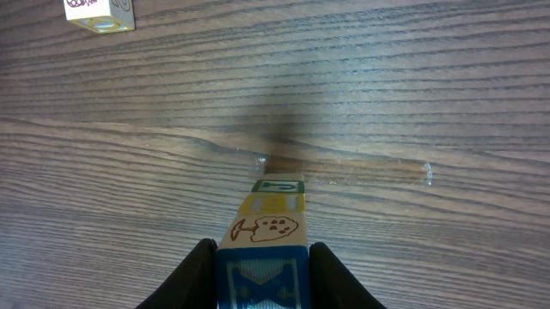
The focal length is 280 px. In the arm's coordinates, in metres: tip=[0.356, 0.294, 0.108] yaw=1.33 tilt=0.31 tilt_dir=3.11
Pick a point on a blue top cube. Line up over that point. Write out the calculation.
Blue top cube: pixel (262, 286)
Spot straight below the gripper: (271, 255)
Offset right in the image ≈ -0.001 m
Offset up in the image ≈ 0.001 m
Image right, in the arm's axes = (cos(yaw), sin(yaw)) = (cos(1.33), sin(1.33)) = (0.238, 0.971)
Image up, in the arm's axes = (-sin(yaw), cos(yaw)) = (-0.971, 0.238)
Move = offset right × image right + offset up × image up = -0.001 × (0.238, 0.971) + 0.001 × (-0.971, 0.238) = (-0.001, -0.001) m
New position = tip + move = (0.356, 0.294) + (-0.001, -0.001) = (0.355, 0.293) m
Length of the move = √((-0.001)² + (-0.001)²) = 0.001 m
Lined up before the move (within 0.02 m)? 0.001 < 0.02, so yes
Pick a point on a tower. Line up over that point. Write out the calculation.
Tower: pixel (268, 227)
Spot straight below the gripper: (271, 255)
Offset right in the image ≈ -0.001 m
Offset up in the image ≈ 0.010 m
Image right, in the arm's axes = (cos(yaw), sin(yaw)) = (cos(1.33), sin(1.33)) = (0.238, 0.971)
Image up, in the arm's axes = (-sin(yaw), cos(yaw)) = (-0.971, 0.238)
Move = offset right × image right + offset up × image up = -0.001 × (0.238, 0.971) + 0.010 × (-0.971, 0.238) = (-0.010, 0.001) m
New position = tip + move = (0.356, 0.294) + (-0.010, 0.001) = (0.346, 0.295) m
Length of the move = √((-0.010)² + 0.001²) = 0.010 m
Lined up before the move (within 0.02 m)? 0.010 < 0.02, so yes
